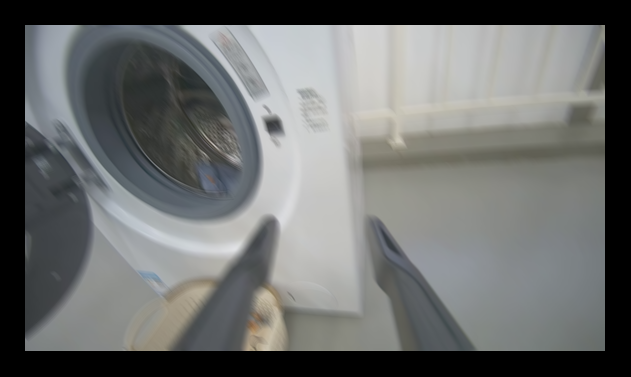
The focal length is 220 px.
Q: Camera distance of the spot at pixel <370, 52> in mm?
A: 895 mm
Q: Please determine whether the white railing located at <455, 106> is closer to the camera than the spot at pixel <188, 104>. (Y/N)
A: N
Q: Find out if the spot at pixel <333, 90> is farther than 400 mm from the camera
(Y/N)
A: N
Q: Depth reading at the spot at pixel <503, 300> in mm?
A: 476 mm
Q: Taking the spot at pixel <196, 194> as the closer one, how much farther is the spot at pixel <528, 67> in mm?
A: 349 mm
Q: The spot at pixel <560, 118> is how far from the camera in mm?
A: 983 mm
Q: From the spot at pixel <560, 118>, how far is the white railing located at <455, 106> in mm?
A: 560 mm
